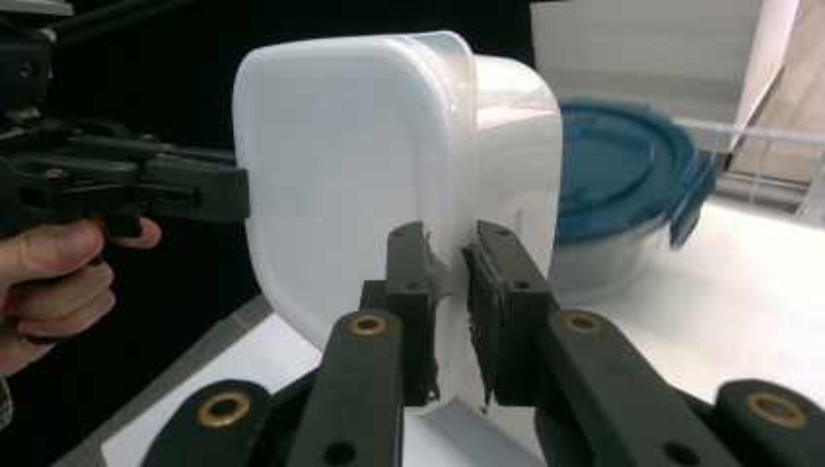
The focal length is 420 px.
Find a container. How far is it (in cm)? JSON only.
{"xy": [637, 178], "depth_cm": 21.6}
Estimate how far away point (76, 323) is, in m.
0.216
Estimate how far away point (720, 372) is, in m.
0.195
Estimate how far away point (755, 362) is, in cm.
19.5
